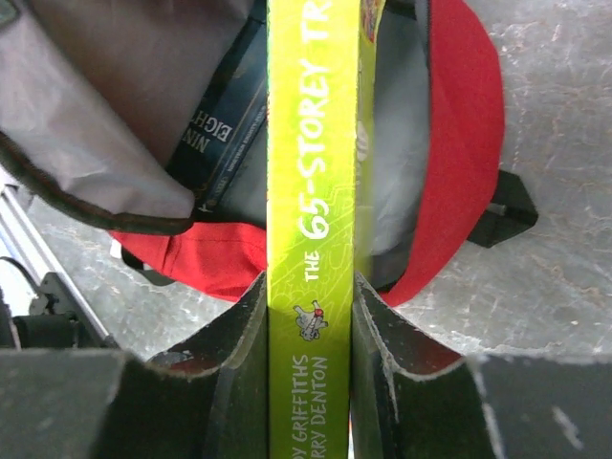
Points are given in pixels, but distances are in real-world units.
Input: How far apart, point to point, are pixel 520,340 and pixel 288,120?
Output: around 24.7 centimetres
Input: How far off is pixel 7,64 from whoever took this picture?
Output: around 19.3 centimetres
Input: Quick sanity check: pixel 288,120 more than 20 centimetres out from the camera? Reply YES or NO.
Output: NO
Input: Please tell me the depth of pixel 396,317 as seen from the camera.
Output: around 9.7 centimetres
